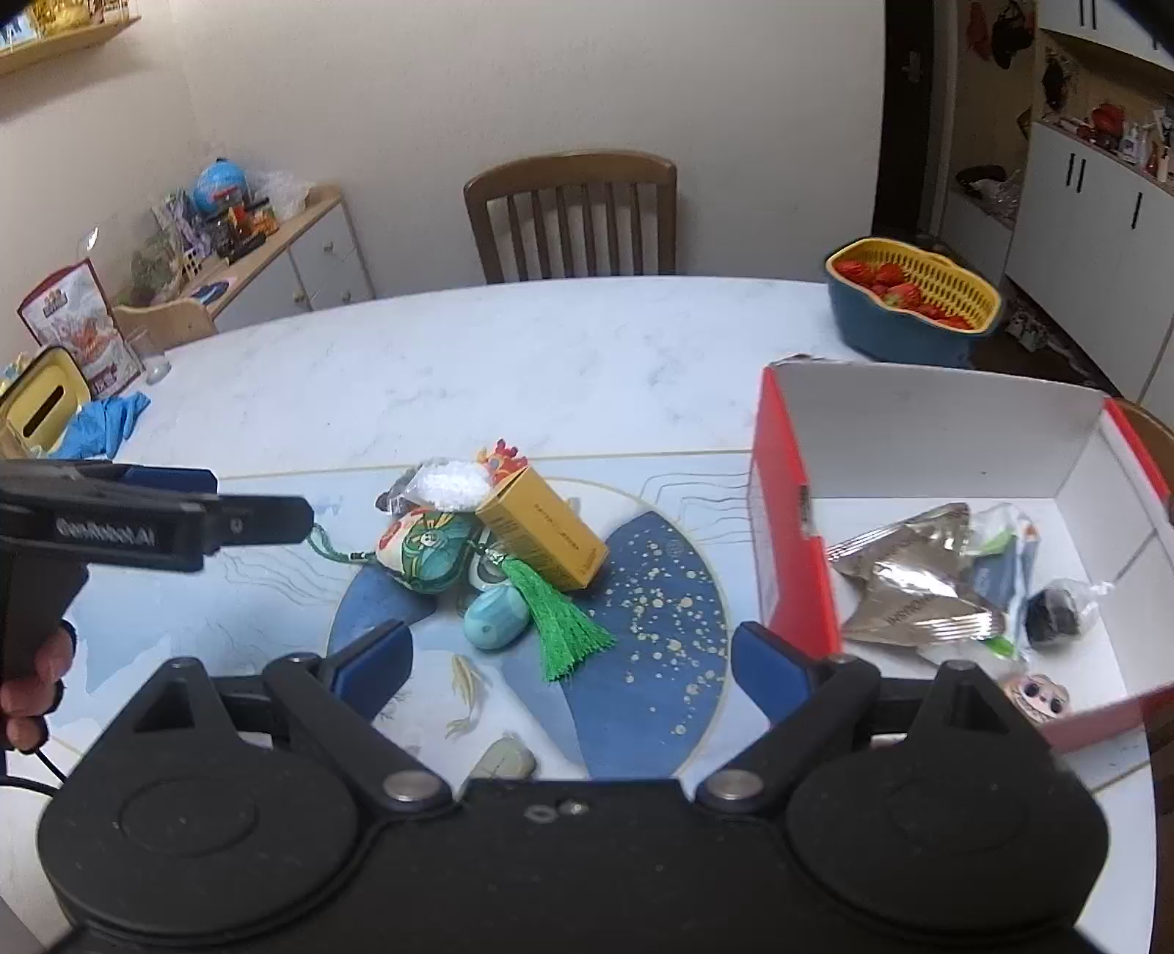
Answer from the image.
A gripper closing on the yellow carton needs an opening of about 4.1 centimeters.
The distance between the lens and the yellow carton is 30.0 centimeters.
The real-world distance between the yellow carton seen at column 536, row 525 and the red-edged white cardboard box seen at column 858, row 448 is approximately 21.1 centimeters.
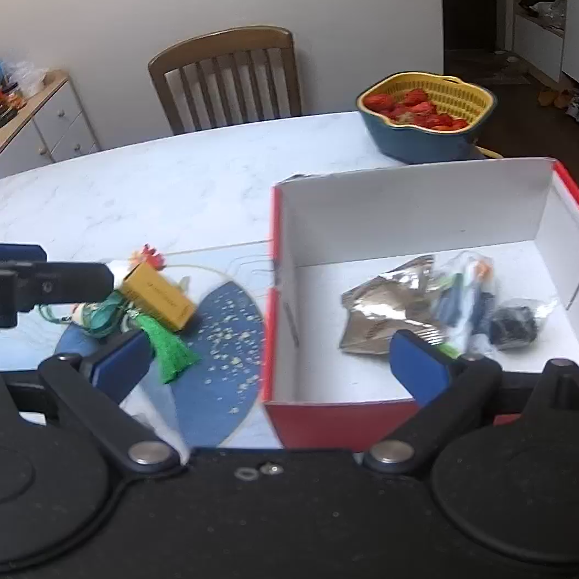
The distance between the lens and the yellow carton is 37.8 centimeters.
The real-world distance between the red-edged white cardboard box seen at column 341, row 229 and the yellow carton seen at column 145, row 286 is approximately 19.9 centimeters.
